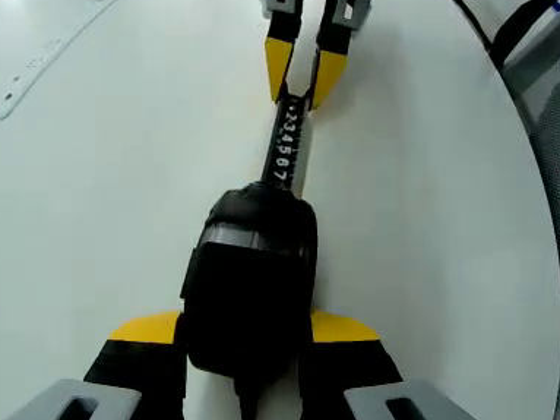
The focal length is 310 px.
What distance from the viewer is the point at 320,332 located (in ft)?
0.328

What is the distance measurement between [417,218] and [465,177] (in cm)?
6.9

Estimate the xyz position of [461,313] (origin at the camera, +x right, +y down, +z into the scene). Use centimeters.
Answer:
(12.2, 7.3, 17.5)

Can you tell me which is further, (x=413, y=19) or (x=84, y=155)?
(x=413, y=19)

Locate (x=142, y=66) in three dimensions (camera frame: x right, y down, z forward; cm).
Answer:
(-13.5, -14.0, 26.0)

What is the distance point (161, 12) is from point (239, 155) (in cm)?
26.2

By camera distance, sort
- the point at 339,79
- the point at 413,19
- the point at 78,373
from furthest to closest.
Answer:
the point at 413,19, the point at 339,79, the point at 78,373

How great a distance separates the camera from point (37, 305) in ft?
0.494

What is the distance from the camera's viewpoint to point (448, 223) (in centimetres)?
20.4

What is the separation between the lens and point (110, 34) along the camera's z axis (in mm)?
290

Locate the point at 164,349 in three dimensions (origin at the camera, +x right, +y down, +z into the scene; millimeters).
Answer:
(-35, 45, 86)

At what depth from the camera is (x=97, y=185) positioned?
19.6 centimetres

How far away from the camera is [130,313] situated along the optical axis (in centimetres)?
15.9

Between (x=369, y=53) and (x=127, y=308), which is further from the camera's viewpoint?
(x=369, y=53)

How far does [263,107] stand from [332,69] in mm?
64

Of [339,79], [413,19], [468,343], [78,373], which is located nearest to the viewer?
[78,373]

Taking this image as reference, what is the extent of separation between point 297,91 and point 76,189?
198mm

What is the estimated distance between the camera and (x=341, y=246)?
0.191m

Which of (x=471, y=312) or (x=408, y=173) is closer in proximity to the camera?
(x=471, y=312)

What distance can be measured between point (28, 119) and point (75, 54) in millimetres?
105

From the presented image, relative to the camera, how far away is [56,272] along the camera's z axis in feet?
0.534

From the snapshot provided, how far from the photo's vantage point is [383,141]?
0.767 ft

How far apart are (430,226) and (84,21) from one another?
1.567 ft
